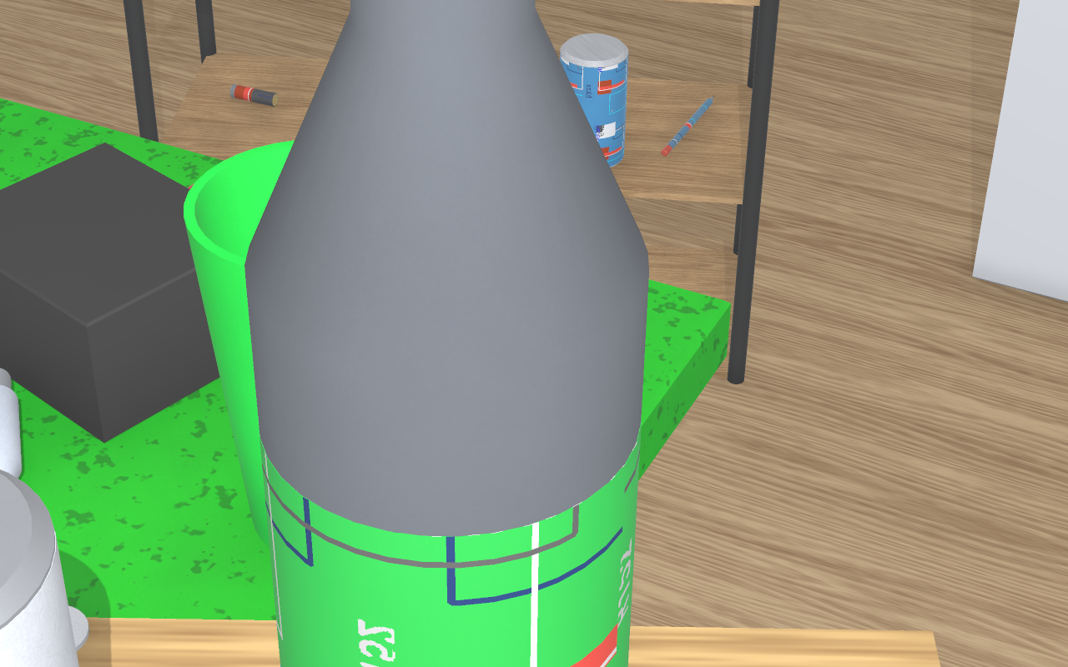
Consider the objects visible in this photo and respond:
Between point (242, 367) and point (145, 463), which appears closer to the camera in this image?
point (242, 367)

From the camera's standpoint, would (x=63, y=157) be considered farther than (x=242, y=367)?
Yes

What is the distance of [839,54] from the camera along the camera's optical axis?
8.501ft

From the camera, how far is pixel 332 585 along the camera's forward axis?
1.216ft

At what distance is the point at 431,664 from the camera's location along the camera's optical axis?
373mm

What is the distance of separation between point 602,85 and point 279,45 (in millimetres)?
862

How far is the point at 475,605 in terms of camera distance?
1.197 feet

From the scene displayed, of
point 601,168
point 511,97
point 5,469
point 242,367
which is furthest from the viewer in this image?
point 5,469

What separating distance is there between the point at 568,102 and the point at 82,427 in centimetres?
32.8

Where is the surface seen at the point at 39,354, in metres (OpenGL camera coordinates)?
(-0.159, -0.007, -0.620)

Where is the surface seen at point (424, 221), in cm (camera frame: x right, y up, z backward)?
(-1.9, 1.9, -32.7)

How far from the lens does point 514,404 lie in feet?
1.114

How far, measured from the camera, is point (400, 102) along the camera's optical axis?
0.324 meters

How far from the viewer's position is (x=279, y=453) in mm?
364

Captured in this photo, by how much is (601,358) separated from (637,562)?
144.1 centimetres

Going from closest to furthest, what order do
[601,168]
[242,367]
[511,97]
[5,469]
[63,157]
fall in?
[511,97]
[601,168]
[242,367]
[5,469]
[63,157]

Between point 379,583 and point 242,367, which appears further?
point 242,367

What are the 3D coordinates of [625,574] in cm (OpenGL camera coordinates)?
(1.9, -4.9, -39.3)

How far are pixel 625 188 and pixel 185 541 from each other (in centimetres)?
133.3

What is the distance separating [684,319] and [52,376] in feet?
0.707

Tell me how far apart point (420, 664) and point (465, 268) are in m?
0.088

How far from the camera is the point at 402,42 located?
0.322 meters

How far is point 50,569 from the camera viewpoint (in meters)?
0.394
